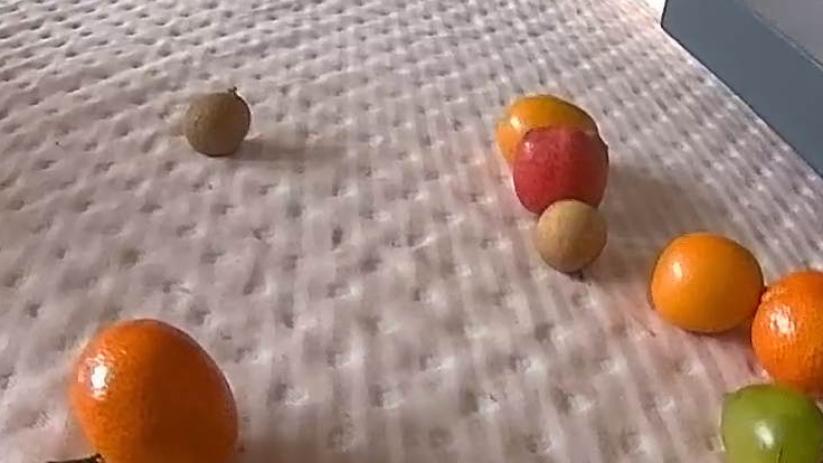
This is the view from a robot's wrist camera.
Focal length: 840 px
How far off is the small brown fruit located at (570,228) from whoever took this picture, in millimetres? 260 mm from the camera.
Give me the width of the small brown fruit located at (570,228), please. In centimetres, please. About 2.4 cm, judging by the image.
